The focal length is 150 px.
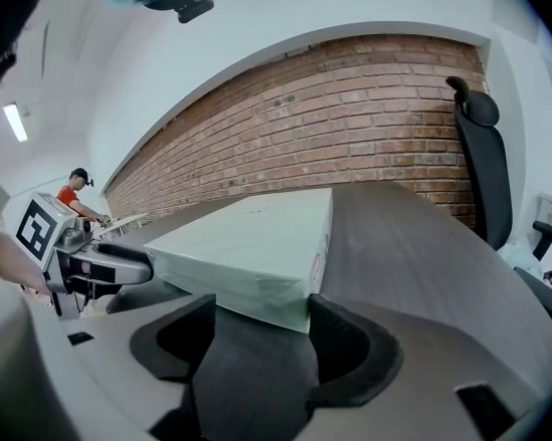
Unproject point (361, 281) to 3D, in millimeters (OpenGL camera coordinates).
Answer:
(97, -69, -156)

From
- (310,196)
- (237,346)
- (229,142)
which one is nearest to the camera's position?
(237,346)

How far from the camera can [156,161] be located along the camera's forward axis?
111.8 centimetres

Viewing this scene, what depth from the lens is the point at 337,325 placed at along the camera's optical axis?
0.060 meters

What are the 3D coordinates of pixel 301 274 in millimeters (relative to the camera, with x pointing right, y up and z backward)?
(16, -34, -91)

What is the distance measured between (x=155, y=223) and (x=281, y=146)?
2.536ft

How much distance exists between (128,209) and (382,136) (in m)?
3.119

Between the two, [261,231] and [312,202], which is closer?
[261,231]

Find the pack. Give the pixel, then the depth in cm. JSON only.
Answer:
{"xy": [253, 248], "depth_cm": 11.9}

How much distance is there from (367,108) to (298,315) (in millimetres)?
800

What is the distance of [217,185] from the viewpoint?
3.153 ft

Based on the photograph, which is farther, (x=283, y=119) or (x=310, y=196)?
(x=283, y=119)

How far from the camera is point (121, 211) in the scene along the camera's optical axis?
78.81 inches

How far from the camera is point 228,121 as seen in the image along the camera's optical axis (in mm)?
763

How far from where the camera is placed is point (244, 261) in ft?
0.347

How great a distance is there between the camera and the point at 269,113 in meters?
0.677

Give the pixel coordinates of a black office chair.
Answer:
[479,158]

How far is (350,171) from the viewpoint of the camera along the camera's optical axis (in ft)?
2.169

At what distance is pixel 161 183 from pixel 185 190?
0.385 metres
